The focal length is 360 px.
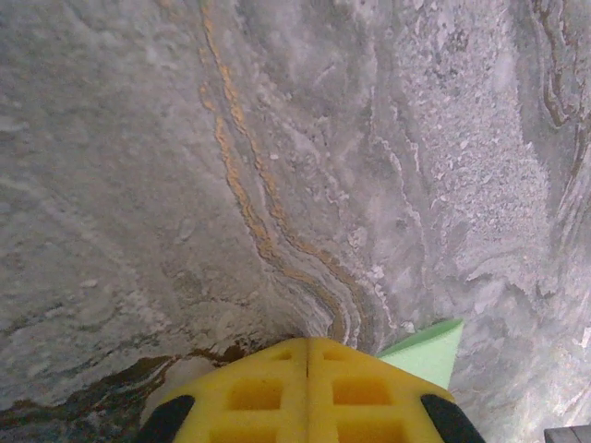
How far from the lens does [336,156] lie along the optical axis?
82 millimetres

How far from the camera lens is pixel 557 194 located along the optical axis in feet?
0.56

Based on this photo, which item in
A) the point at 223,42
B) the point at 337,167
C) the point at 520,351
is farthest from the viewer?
the point at 520,351

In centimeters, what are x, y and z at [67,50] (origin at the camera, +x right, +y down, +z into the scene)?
(-3.1, -2.3, 4.8)

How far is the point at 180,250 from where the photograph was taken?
0.07m

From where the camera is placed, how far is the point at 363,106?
0.271 ft

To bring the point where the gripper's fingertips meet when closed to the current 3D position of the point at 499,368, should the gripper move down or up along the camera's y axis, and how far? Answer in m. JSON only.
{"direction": "down", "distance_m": 0.044}

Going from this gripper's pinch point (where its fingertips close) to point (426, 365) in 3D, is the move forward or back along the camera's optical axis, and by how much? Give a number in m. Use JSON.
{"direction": "forward", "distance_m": 0.043}

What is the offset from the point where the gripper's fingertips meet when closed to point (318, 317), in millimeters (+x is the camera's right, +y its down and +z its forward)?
(3, -10, 1)

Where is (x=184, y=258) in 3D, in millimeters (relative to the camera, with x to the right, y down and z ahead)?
(-21, 7, 67)

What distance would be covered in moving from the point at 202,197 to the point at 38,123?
0.087 feet

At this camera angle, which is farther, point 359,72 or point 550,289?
point 550,289

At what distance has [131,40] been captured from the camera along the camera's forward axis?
0.05m

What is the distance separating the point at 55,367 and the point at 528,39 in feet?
0.50

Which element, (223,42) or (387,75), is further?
(387,75)

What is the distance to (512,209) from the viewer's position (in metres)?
0.15

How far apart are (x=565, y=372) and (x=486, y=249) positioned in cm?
24.7

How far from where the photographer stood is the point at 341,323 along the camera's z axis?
0.328ft

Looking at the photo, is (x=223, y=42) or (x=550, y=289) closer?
(x=223, y=42)

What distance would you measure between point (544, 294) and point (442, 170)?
148mm

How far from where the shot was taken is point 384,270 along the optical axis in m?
0.11

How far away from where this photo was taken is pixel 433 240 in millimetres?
117

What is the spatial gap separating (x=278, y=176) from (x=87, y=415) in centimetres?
5.6

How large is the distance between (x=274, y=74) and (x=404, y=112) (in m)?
0.04

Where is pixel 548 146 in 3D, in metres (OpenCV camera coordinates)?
(0.105, -0.032, 0.151)

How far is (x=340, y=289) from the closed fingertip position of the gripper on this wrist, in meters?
0.02

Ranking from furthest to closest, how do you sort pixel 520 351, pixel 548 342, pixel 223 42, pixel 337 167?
pixel 548 342 → pixel 520 351 → pixel 337 167 → pixel 223 42
